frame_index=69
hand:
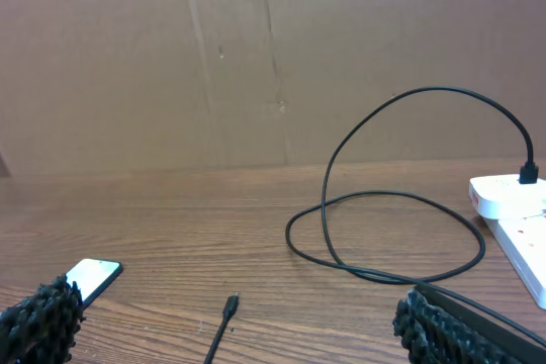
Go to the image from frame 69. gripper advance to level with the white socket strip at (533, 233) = 8 in
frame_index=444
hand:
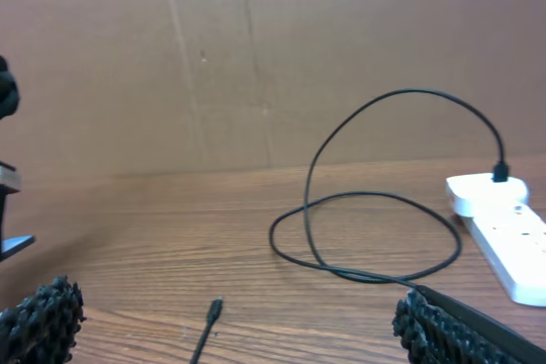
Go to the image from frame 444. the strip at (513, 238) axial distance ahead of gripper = 8 in
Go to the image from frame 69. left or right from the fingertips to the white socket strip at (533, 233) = right
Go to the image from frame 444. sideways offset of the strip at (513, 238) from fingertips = right by 10 in
